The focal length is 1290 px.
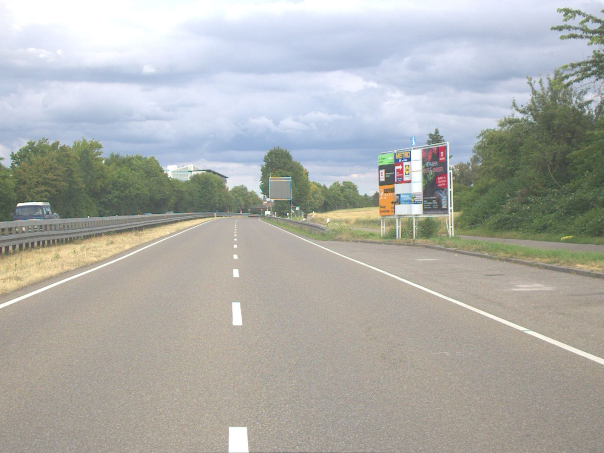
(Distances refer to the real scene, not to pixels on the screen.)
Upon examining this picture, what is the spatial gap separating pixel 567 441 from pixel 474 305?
11577mm

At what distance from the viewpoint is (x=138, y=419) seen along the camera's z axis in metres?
9.22

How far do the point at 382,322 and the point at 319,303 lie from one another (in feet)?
11.6

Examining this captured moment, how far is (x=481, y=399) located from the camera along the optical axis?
33.7 feet

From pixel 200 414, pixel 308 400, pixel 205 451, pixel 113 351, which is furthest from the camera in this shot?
pixel 113 351

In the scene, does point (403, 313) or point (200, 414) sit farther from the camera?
point (403, 313)

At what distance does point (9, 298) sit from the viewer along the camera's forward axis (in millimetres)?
21032

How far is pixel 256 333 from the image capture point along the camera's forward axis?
15.6 meters

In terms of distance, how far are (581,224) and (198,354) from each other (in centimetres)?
4162

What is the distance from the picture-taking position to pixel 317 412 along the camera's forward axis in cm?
960

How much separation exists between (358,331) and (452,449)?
7.73 metres

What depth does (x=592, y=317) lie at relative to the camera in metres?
18.1

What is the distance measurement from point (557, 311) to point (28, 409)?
10963 mm

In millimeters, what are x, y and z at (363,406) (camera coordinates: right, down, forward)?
(473, 1374, 9956)

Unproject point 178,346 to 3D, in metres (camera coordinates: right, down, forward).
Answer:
(-1.34, 1.30, 14.09)

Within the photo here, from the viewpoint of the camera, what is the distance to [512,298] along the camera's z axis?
71.9 ft

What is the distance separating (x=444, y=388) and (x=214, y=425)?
2.61m

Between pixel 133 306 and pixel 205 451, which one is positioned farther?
pixel 133 306

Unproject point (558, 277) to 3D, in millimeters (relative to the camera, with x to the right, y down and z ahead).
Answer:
(5319, 1052, 26925)

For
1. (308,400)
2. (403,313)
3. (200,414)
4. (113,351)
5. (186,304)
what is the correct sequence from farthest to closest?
(186,304), (403,313), (113,351), (308,400), (200,414)

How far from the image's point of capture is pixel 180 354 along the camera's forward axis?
1325cm

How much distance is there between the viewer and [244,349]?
13.8 metres

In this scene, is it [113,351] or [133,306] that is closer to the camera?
[113,351]
